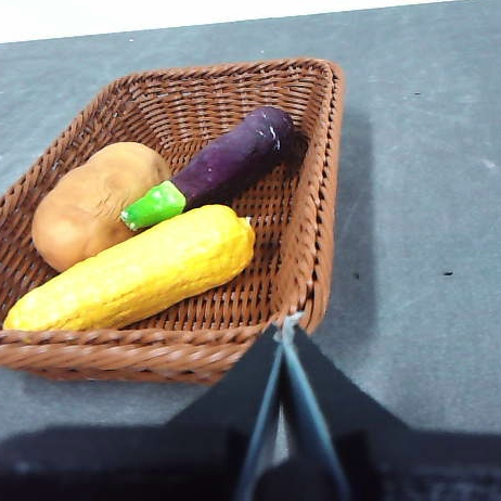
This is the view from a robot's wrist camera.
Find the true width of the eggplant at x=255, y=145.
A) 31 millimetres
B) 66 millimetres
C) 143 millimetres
A)
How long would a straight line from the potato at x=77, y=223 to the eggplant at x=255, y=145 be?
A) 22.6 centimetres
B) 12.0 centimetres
B)
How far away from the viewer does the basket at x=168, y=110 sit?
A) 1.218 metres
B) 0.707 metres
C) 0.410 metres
C)
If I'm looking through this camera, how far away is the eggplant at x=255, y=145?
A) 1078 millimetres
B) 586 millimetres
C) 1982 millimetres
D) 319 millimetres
D)
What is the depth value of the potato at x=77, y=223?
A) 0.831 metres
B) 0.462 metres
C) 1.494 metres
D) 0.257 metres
D)
